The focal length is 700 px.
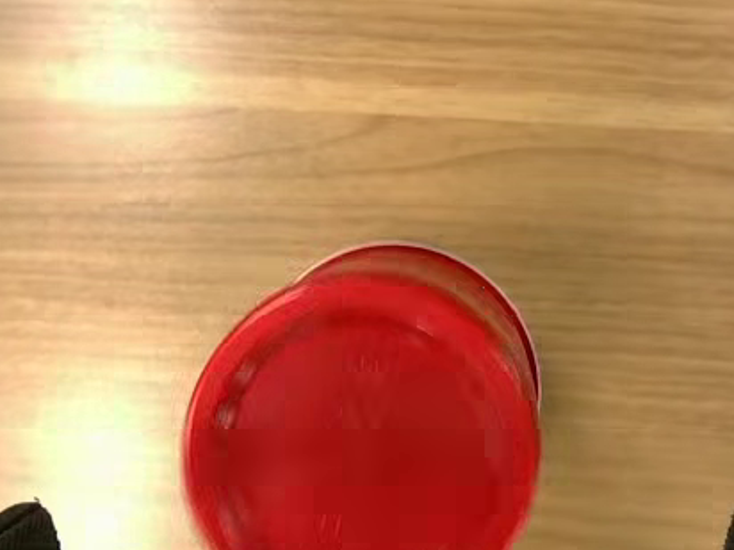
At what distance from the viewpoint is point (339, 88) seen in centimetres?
23.9

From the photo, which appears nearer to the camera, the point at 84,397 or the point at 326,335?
the point at 326,335

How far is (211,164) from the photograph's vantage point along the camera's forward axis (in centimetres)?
24.1

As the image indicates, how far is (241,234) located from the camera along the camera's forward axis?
9.39 inches

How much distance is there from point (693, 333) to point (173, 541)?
188mm

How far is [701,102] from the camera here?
22.7cm

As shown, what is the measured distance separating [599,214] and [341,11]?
112 mm

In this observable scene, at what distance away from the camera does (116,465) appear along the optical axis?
23.7 cm

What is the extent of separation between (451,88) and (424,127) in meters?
0.016

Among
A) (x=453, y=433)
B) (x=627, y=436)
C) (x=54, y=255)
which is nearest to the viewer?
(x=453, y=433)

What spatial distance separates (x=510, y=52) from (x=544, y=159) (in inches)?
1.51

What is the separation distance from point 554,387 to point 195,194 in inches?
5.44

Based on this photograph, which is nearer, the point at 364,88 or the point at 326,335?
the point at 326,335

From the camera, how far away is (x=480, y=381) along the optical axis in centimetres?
11.7

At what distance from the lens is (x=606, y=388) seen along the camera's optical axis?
0.736 ft

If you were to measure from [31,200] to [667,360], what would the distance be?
0.224 metres

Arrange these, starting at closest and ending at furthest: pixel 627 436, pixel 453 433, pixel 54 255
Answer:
pixel 453 433 → pixel 627 436 → pixel 54 255

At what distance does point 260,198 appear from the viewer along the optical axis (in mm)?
239

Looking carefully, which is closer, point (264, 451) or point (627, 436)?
point (264, 451)

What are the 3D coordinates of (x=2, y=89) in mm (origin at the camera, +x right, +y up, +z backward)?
(-129, 66, -249)

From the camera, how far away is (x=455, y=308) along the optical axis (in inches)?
4.70

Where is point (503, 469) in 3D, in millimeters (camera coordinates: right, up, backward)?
(23, -33, -116)

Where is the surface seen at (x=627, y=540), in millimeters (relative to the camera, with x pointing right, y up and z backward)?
(85, -87, -221)
